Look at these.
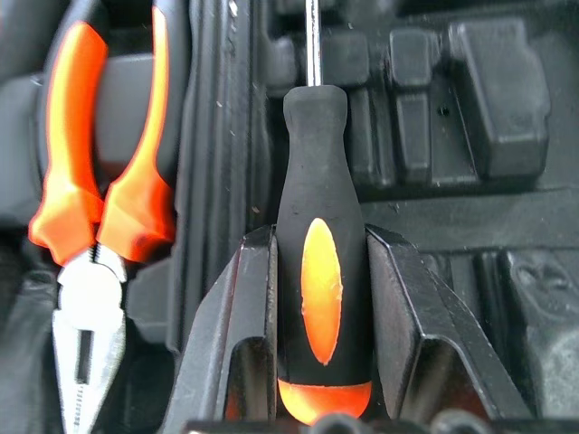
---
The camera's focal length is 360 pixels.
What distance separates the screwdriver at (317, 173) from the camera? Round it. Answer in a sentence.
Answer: Seen from the camera, the screwdriver at (317, 173) lies at a depth of 8cm.
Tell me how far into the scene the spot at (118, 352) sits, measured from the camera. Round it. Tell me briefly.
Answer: Measured from the camera, the spot at (118, 352) is 10cm away.
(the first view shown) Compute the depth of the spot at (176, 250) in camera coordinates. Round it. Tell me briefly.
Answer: The spot at (176, 250) lies at roughly 10cm from the camera.
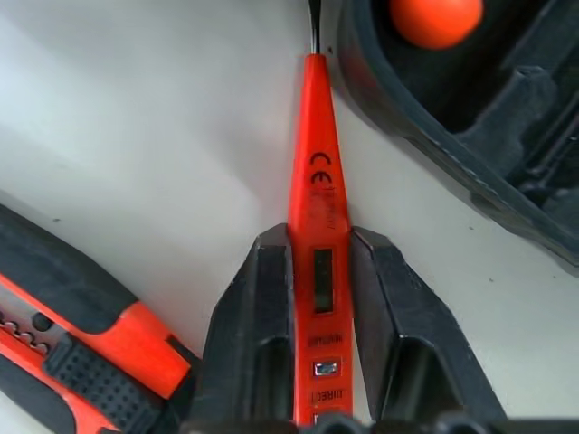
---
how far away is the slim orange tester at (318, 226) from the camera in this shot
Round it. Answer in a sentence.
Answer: The slim orange tester at (318, 226) lies at roughly 9cm from the camera.
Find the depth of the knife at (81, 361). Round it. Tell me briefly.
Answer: The depth of the knife at (81, 361) is 9cm.
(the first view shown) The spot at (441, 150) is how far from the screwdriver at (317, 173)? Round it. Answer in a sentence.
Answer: In the real scene, the screwdriver at (317, 173) and the spot at (441, 150) are separated by 5cm, point to point.
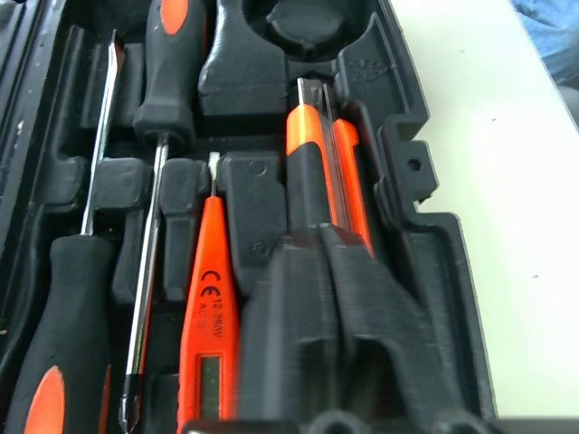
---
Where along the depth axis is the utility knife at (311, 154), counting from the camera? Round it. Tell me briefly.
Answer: The utility knife at (311, 154) sits 12cm from the camera.
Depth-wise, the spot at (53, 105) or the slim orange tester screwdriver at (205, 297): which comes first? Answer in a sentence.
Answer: When the spot at (53, 105) and the slim orange tester screwdriver at (205, 297) are compared by distance to the camera, the closer is the slim orange tester screwdriver at (205, 297).
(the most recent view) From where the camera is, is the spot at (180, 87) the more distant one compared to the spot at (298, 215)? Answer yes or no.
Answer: yes
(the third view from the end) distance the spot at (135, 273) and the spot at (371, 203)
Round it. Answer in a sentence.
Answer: The vector from the spot at (135, 273) to the spot at (371, 203) has a length of 8cm.
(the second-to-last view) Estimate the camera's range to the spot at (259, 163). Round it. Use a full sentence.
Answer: The distance from the camera to the spot at (259, 163) comes out to 10cm.
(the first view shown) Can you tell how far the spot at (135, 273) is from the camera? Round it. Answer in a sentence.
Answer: The camera sees the spot at (135, 273) at a depth of 11cm.
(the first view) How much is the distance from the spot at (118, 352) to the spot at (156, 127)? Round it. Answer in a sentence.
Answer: The estimated distance from the spot at (156, 127) to the spot at (118, 352) is 7cm.
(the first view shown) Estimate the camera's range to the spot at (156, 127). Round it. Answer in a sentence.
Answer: The range from the camera to the spot at (156, 127) is 12cm.
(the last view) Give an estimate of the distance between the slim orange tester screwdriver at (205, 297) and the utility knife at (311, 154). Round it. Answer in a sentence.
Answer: The distance separating the slim orange tester screwdriver at (205, 297) and the utility knife at (311, 154) is roughly 6cm.
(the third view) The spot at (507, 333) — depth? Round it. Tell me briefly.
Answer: The depth at the spot at (507, 333) is 13cm.
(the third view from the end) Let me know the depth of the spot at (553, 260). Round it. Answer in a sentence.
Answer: Seen from the camera, the spot at (553, 260) lies at a depth of 10cm.
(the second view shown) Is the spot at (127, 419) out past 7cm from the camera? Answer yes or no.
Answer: yes
